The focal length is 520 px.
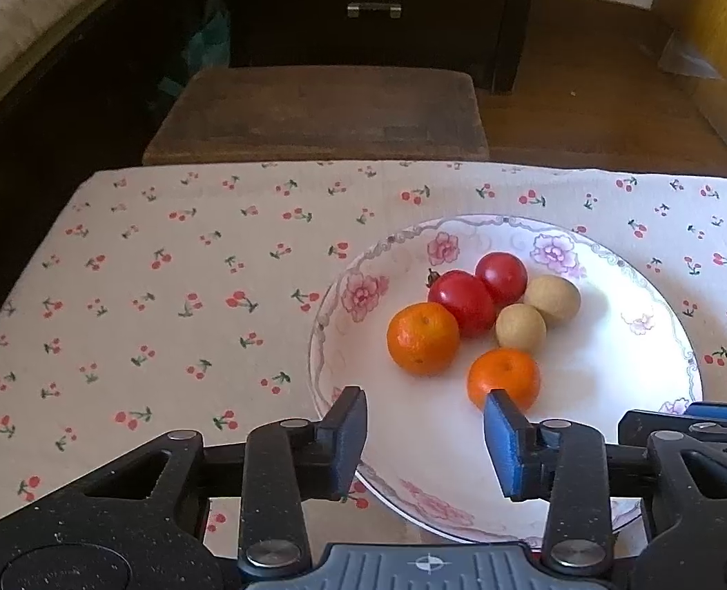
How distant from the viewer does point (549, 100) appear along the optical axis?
0.921 m

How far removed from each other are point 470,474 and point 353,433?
11.3 centimetres

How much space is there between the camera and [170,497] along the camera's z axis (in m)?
0.075

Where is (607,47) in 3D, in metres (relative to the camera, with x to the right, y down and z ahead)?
(0.619, -0.647, 1.123)

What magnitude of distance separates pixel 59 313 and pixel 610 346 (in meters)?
0.318

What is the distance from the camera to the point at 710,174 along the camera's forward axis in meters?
0.798

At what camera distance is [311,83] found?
0.448 m

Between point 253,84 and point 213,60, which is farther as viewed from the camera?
point 213,60

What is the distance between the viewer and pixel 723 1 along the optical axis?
763 millimetres

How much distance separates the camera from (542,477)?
0.321ft

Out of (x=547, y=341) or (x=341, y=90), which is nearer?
(x=547, y=341)

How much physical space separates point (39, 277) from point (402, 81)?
35.0 centimetres

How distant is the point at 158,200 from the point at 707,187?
42.9 centimetres

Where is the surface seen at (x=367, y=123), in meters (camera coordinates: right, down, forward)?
(0.001, -0.139, 0.403)

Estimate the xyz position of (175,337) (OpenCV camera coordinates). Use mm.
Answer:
(-103, 23, 270)

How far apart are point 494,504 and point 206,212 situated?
10.17 inches

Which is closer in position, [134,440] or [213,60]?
[134,440]

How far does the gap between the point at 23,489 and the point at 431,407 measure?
0.209 meters

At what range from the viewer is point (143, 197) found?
13.83 inches

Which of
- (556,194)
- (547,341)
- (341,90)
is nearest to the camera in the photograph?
(547,341)

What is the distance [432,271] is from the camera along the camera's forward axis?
0.269 metres

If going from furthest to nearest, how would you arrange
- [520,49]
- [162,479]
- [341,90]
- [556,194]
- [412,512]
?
1. [520,49]
2. [341,90]
3. [556,194]
4. [412,512]
5. [162,479]

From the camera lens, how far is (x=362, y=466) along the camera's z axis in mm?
189
